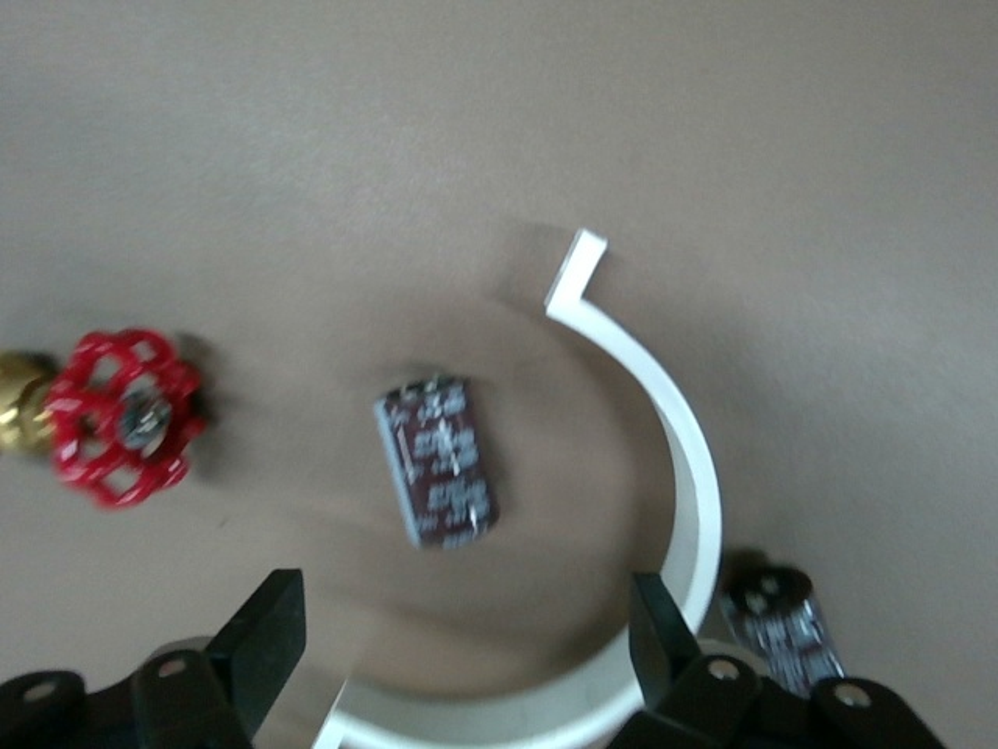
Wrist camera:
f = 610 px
Please report the distance between the fingertips and the electrolytic capacitor at (428, 428). Measure in centimeters.
about 5.2 cm

